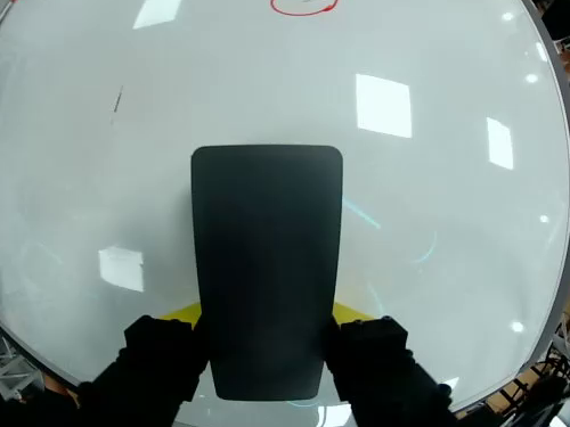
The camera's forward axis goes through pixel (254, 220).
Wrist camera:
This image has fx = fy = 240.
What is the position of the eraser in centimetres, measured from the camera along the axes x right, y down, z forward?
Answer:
0.2, 0.7, 7.7
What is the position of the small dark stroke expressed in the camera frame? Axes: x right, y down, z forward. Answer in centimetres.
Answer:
-8.1, -6.4, 10.8
